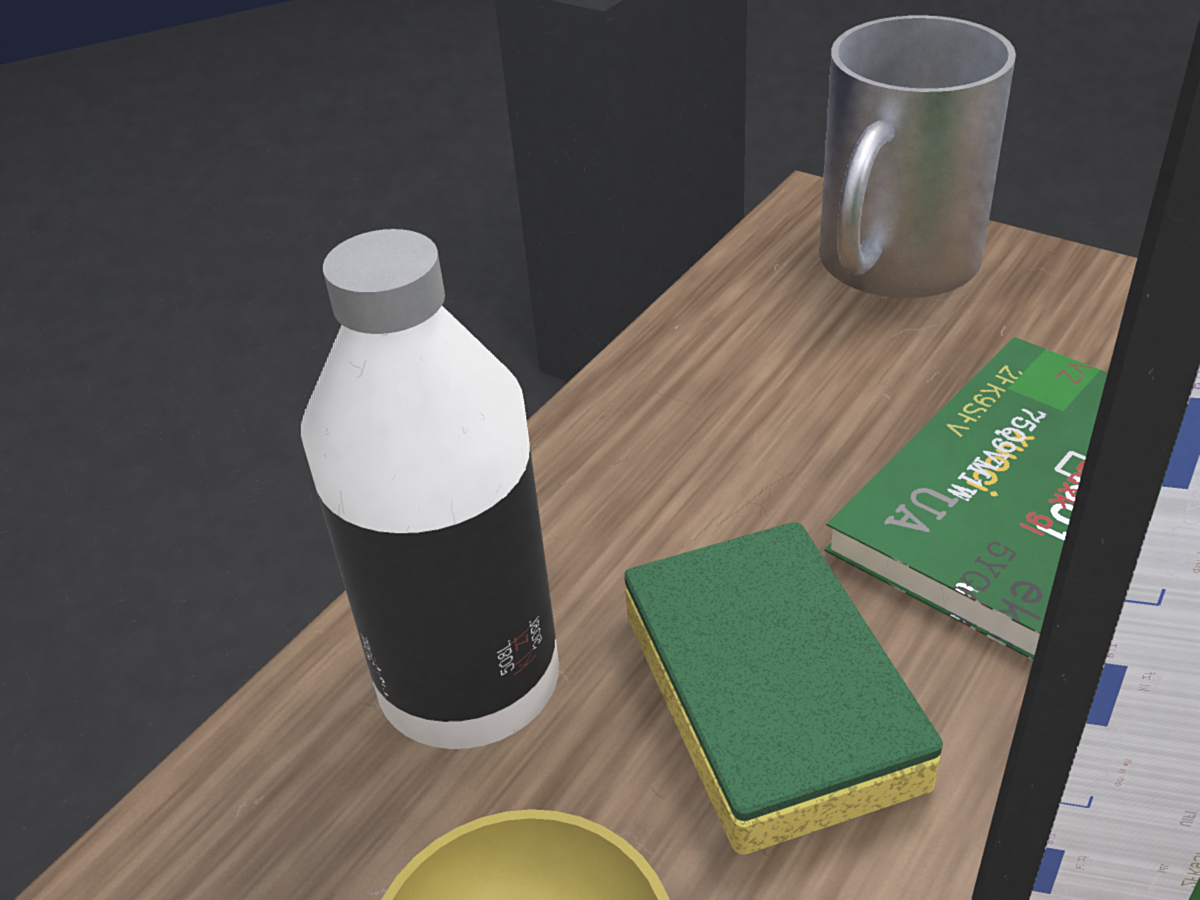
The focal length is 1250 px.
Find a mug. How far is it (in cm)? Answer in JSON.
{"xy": [912, 153], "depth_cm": 54.0}
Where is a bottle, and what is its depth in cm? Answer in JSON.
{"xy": [430, 501], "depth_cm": 33.9}
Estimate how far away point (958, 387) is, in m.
0.537
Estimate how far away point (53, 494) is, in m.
1.766
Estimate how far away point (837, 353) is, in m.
0.560
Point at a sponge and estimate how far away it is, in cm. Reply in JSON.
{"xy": [778, 687], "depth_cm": 39.3}
